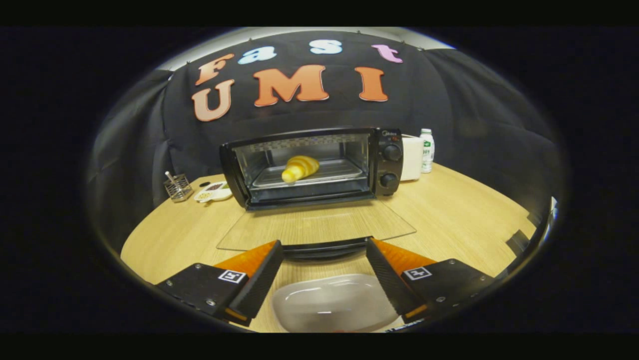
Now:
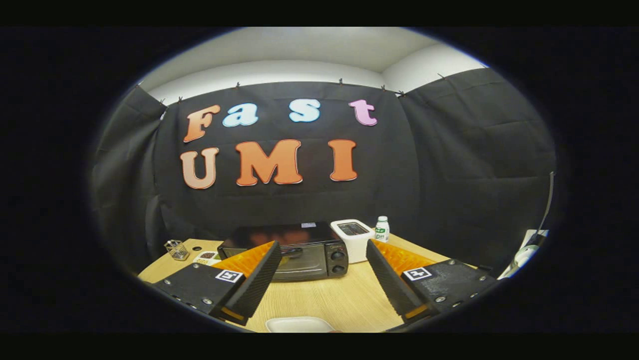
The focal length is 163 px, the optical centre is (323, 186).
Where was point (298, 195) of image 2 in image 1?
[325, 112]
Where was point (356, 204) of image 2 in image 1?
[389, 124]
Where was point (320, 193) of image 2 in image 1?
[349, 110]
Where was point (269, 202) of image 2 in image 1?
[292, 120]
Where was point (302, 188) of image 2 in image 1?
[329, 106]
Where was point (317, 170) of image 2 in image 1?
[345, 90]
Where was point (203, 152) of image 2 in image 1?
[217, 86]
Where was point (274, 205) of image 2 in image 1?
[298, 123]
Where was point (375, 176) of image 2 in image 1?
[408, 99]
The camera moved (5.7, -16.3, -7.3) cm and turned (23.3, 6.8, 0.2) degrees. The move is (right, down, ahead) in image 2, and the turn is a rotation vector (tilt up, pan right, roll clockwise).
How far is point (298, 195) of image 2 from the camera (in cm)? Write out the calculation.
Match in image 1: (325, 112)
Lens distortion: too large to triangulate
Estimated depth ≈ 93.8 cm
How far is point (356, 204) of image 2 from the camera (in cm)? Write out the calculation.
Match in image 1: (389, 124)
Lens distortion: too large to triangulate
Estimated depth ≈ 99.6 cm
